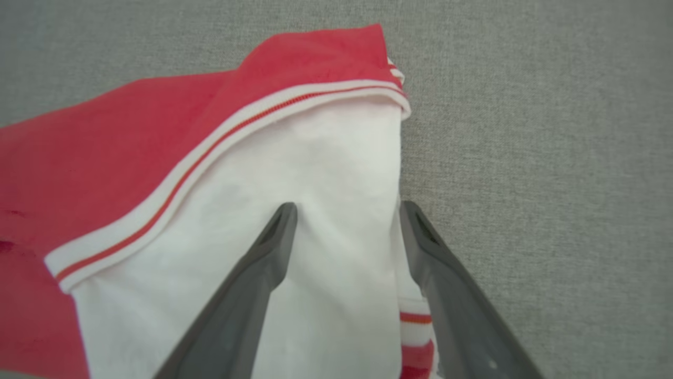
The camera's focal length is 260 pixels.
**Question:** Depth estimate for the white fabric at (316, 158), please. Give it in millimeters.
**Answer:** 112 mm

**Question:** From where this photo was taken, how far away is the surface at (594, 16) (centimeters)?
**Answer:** 14.2 cm

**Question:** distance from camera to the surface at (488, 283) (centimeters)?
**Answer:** 11.7 cm

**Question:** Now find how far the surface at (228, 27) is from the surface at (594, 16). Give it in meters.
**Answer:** 0.213 m

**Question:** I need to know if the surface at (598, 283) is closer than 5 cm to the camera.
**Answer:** No

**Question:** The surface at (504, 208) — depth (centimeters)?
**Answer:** 12.2 cm

